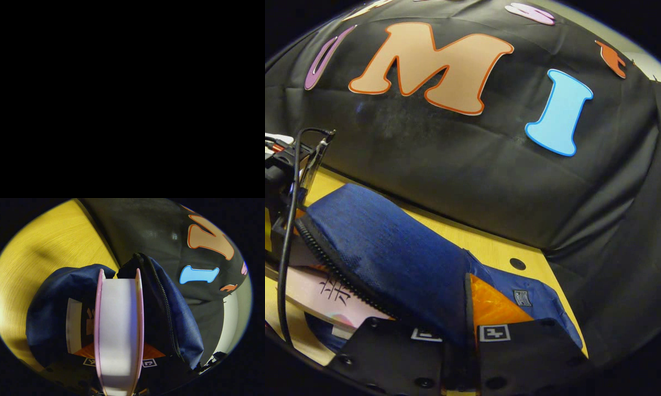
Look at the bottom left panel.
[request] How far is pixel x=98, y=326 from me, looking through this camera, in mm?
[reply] 64 millimetres, roughly.
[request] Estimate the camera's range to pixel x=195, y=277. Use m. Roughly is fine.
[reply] Maybe 0.38 metres.
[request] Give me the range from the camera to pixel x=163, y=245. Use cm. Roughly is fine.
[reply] About 24 centimetres from the camera.
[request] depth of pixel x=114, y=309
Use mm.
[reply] Pixel x=114, y=309 sits about 70 millimetres away.
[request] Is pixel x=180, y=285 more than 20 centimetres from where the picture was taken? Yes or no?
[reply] yes
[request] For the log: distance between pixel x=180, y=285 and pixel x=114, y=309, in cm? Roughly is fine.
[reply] ~49 centimetres
